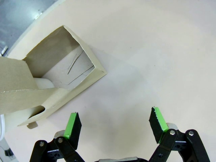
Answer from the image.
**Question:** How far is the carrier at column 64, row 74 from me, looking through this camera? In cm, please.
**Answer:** 25.8 centimeters

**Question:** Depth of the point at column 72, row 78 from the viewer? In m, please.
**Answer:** 0.255 meters

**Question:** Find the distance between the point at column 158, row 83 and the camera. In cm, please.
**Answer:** 22.8 centimeters

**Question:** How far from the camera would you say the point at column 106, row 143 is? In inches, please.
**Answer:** 9.3 inches

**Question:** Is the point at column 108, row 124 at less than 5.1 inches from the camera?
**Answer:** nope

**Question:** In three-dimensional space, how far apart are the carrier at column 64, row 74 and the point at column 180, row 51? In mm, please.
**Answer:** 257 millimeters

